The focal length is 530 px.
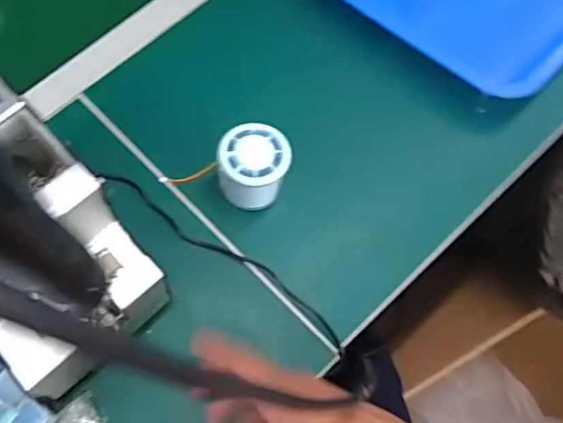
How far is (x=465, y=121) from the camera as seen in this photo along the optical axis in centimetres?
55.0

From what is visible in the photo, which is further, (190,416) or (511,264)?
(511,264)

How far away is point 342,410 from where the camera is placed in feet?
1.079

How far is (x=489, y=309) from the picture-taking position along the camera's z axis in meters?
0.926

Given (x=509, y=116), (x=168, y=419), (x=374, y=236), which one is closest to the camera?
(x=168, y=419)

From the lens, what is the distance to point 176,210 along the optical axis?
1.562ft

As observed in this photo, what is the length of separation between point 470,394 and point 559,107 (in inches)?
28.52

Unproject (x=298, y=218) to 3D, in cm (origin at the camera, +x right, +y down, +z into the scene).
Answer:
(1.2, 0.6, 49.9)

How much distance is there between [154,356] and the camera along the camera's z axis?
1.410ft

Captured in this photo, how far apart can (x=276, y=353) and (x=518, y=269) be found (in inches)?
22.34

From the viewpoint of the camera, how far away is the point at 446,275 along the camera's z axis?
0.924 meters

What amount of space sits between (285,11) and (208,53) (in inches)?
3.50

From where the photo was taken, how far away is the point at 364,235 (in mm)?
500

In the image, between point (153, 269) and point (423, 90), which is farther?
point (423, 90)

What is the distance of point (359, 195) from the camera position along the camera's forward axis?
20.45 inches

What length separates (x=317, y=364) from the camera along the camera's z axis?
0.443m

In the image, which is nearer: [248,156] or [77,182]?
[77,182]

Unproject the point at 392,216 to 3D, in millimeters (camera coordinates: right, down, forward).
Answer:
(94, 5, 506)

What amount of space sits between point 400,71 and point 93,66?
12.10 inches

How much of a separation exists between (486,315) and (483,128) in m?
0.470

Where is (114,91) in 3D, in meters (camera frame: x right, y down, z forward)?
(-0.173, -0.124, 0.528)

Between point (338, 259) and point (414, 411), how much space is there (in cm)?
70.3

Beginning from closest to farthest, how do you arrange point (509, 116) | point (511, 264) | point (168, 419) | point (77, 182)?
point (77, 182) → point (168, 419) → point (509, 116) → point (511, 264)
